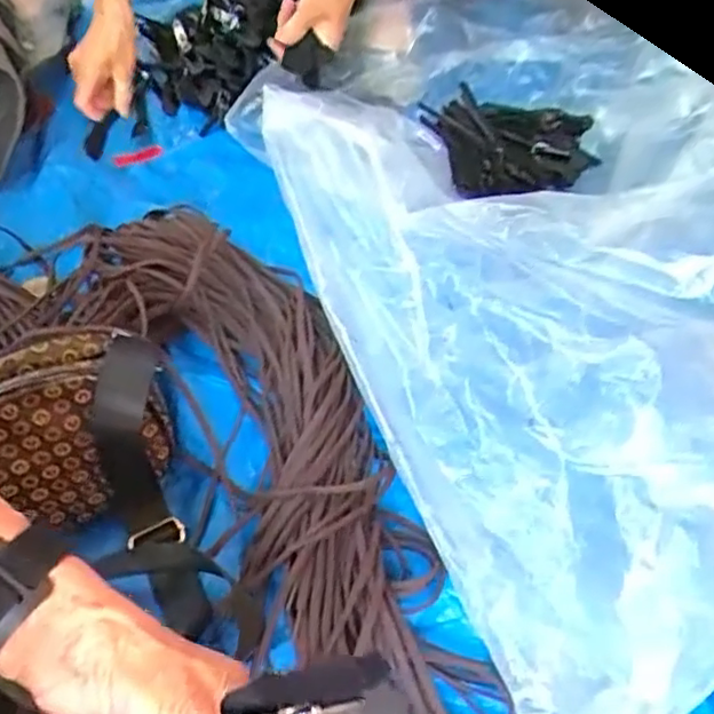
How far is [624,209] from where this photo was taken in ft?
1.904

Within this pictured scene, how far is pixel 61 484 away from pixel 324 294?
270 millimetres

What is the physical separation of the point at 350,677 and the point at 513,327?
34.4 cm

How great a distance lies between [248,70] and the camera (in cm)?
78.5

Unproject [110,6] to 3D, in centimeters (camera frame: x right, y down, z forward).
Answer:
(-25.8, -36.6, 73.4)

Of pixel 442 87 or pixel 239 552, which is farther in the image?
pixel 442 87

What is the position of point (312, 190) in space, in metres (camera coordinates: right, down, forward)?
(-0.045, -0.169, 0.712)

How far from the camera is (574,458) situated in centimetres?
53.0

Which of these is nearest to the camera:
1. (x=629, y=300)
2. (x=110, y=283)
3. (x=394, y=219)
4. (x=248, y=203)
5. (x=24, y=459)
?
(x=24, y=459)

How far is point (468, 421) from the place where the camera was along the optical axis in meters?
0.526

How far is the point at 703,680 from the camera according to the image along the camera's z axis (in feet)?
1.406

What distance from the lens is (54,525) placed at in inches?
19.27

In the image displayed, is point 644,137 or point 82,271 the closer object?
point 82,271

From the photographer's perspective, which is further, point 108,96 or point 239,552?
point 108,96

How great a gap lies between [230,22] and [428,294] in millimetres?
449

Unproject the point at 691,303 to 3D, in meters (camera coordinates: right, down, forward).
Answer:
(0.244, -0.039, 0.512)

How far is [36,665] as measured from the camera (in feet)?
0.988

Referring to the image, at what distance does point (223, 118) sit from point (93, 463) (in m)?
0.478

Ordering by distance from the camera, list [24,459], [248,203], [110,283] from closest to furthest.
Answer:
[24,459], [110,283], [248,203]

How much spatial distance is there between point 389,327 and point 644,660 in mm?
313

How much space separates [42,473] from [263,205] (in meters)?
0.373

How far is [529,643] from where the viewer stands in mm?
460

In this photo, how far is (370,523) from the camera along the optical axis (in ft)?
1.715
